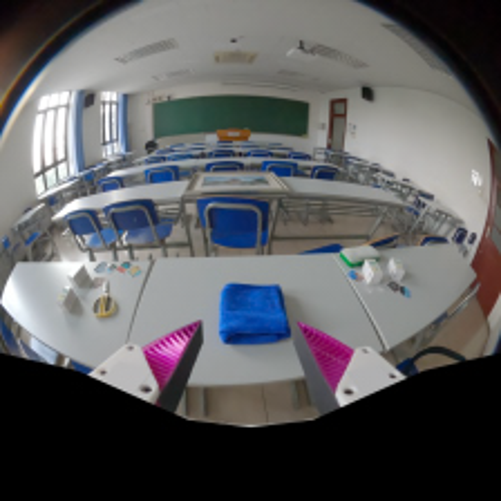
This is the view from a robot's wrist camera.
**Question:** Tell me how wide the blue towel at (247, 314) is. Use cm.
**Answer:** About 14cm.

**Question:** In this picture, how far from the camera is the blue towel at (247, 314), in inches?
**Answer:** 16in from the camera.

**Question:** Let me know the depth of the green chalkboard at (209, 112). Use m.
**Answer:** I'd say 5.36m.

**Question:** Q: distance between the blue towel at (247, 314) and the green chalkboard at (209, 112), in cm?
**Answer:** Around 705cm, point to point.

